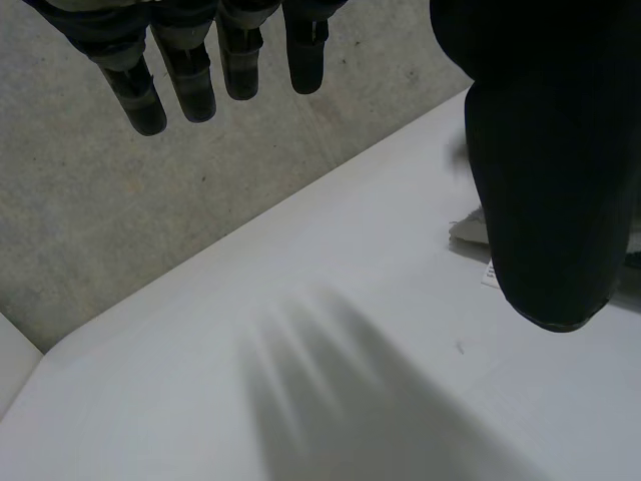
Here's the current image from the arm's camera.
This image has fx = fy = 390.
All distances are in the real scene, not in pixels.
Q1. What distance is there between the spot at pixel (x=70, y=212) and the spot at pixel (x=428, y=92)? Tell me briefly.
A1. Close to 65.2 cm.

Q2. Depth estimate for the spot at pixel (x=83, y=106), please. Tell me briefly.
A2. Its depth is about 56.7 cm.

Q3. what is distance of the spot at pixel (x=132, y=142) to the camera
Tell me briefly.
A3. Approximately 59.9 cm.

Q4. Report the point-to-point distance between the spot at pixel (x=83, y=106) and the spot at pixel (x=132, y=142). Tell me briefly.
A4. approx 7.9 cm

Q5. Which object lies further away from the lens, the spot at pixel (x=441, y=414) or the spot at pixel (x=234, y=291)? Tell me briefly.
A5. Looks like the spot at pixel (x=234, y=291).

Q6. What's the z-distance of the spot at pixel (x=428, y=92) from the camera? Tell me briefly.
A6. Around 74.7 cm.

